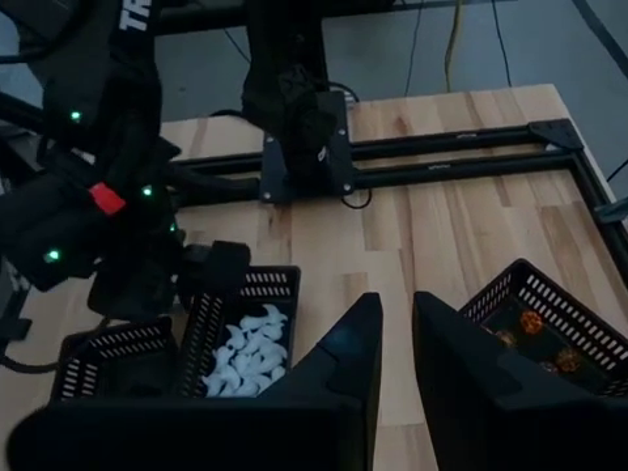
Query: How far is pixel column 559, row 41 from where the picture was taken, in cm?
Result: I'd estimate 223cm.
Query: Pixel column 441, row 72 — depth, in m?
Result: Pixel column 441, row 72 sits about 2.01m away.
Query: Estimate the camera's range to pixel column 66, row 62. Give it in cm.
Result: It's about 32cm away.
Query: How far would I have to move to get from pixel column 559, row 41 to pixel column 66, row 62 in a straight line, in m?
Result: 2.63m
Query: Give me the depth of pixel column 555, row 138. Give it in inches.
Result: Its depth is about 23in.
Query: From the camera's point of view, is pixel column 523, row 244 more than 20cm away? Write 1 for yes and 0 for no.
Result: 1
